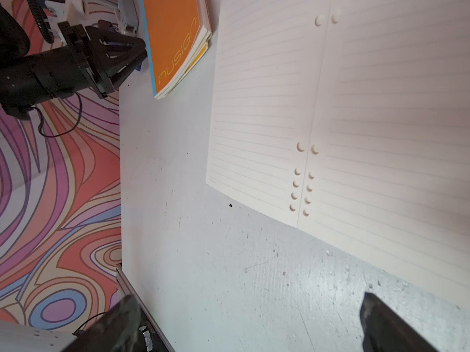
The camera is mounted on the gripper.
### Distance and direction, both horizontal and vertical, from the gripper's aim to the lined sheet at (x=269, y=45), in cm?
1 to the right and 9 up

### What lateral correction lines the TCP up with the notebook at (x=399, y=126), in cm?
9 to the right

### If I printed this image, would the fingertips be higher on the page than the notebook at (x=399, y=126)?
no

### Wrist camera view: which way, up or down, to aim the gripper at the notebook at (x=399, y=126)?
up

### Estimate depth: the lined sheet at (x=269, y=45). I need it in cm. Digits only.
21

